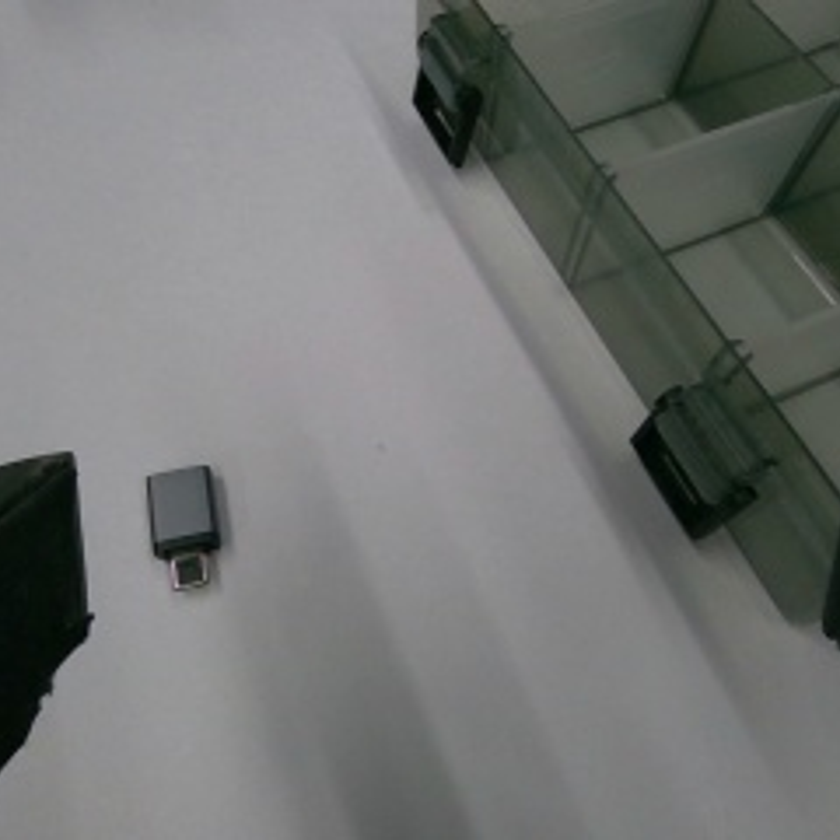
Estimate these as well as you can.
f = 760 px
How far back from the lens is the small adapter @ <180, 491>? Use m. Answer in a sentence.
Along the camera's viewing axis, the small adapter @ <180, 491> is 0.169 meters out.

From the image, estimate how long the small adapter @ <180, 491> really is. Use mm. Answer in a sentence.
The overall length of the small adapter @ <180, 491> works out to 25 millimeters.

